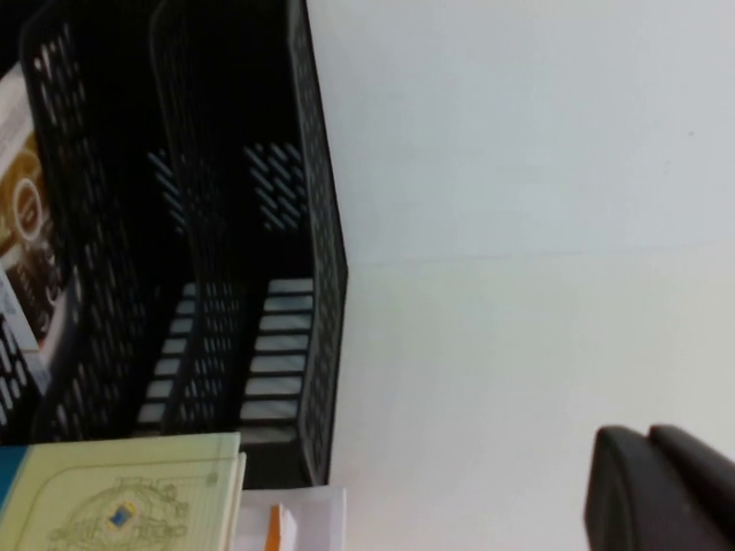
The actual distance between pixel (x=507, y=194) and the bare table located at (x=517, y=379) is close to 0.160 metres.
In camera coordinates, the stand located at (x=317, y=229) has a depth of 0.482 metres.
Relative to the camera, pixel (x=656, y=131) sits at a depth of 0.545 metres.
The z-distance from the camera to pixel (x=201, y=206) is 0.491 metres.
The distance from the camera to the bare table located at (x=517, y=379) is 0.527 metres.
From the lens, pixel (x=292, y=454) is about 0.404 metres away.
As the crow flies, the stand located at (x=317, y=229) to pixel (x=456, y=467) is 0.190 metres.
